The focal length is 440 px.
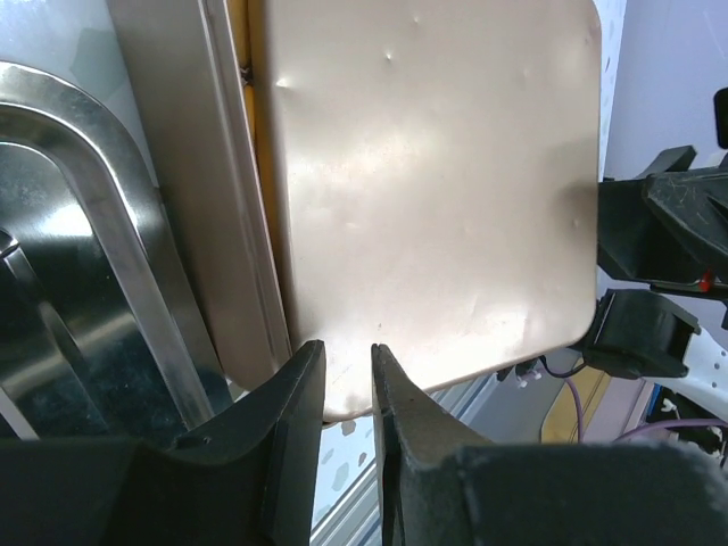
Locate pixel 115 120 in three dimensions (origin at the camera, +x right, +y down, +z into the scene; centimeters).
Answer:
(-8.2, -5.0, 14.1)

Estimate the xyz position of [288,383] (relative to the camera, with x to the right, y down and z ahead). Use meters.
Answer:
(-0.020, 0.025, 0.104)

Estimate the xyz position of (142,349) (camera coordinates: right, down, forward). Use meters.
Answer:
(-0.090, 0.029, 0.173)

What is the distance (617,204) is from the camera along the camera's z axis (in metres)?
0.261

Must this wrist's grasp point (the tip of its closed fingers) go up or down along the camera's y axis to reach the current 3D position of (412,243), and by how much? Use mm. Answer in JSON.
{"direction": "up", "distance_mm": 38}

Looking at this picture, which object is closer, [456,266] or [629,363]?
[456,266]

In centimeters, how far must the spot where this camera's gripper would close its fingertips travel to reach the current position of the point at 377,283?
3.4

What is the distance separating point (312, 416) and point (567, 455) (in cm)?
10.4

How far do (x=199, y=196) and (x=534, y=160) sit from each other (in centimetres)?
15.4

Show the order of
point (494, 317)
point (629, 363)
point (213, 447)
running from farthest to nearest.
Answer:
point (629, 363)
point (494, 317)
point (213, 447)

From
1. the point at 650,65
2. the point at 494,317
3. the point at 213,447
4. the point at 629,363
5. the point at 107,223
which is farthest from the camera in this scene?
the point at 650,65

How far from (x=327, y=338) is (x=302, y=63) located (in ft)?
0.308

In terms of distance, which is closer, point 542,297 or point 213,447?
point 213,447

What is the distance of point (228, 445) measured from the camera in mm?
69

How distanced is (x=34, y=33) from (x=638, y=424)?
0.819 meters

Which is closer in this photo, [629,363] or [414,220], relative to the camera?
[414,220]

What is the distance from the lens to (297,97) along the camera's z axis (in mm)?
143

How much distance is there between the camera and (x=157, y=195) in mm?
160

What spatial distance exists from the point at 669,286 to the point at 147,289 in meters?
0.283

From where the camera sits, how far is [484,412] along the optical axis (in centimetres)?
49.1

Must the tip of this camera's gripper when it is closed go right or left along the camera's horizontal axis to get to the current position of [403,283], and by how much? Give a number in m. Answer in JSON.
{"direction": "right", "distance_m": 0.021}

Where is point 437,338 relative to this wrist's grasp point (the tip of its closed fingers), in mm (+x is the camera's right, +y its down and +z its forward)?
(37, 2, 44)

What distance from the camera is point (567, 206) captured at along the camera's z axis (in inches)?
9.07

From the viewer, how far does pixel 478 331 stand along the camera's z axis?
20.5 cm

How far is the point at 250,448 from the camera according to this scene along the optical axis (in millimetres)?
66

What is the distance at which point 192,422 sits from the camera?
0.197 metres

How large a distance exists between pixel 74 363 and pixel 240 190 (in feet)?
0.291
